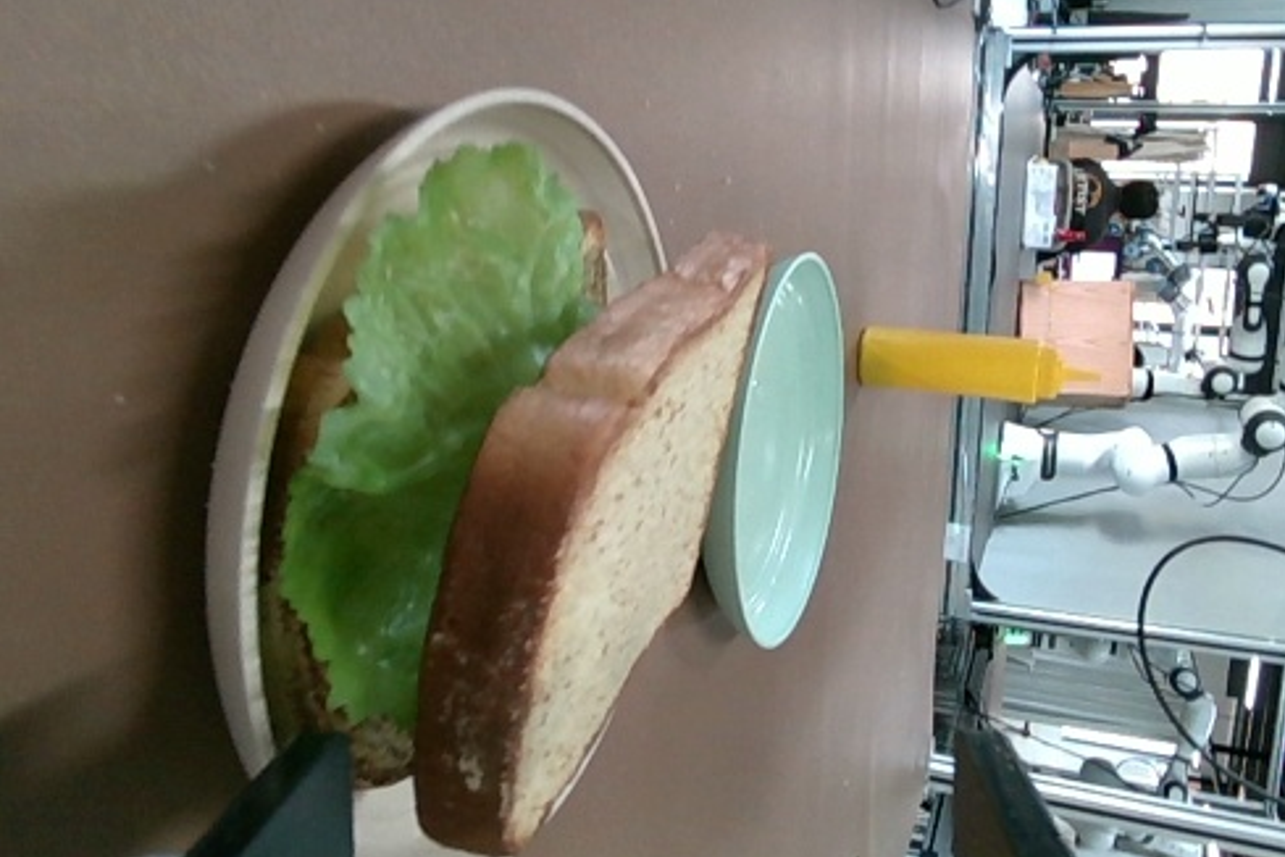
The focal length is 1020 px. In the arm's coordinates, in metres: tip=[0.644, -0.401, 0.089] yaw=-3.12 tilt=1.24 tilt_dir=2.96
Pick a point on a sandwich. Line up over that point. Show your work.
Sandwich: at (492, 474)
Spot straight below the gripper: (352, 685)
Error right in the picture ≈ 0.003 m
Error up in the picture ≈ 0.044 m
Picture right, in the arm's axes = (cos(yaw), sin(yaw)) = (cos(-3.12), sin(-3.12)) = (-1.000, -0.022)
Picture up, in the arm's axes = (-sin(yaw), cos(yaw)) = (0.022, -1.000)
Move = error right × picture right + error up × picture up = 0.003 × (-1.000, -0.022) + 0.044 × (0.022, -1.000) = (-0.002, -0.044) m
Goal = tip + move = (0.644, -0.401) + (-0.002, -0.044) = (0.642, -0.445) m
Distance to move = √((-0.002)² + (-0.044)²) = 0.044 m
Lined up already (within 0.02 m)? 0.044 ≥ 0.02, so no
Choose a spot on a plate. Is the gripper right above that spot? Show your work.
Plate: at (779, 471)
Spot straight below the gripper: (352, 685)
Error right in the picture ≈ 0.391 m
Error up in the picture ≈ -0.111 m, after correcting for the viewing angle (in raw pixels, the point is above the landing spot)
Picture right, in the arm's axes = (cos(yaw), sin(yaw)) = (cos(-3.12), sin(-3.12)) = (-1.000, -0.022)
Picture up, in the arm's axes = (-sin(yaw), cos(yaw)) = (0.022, -1.000)
Move = error right × picture right + error up × picture up = 0.391 × (-1.000, -0.022) + (-0.111) × (0.022, -1.000) = (-0.393, 0.102) m
Goal = tip + move = (0.644, -0.401) + (-0.393, 0.102) = (0.251, -0.299) m
Distance to move = √((-0.393)² + 0.102²) = 0.406 m
Lined up (within 0.02 m)? 0.406 ≥ 0.02, so no
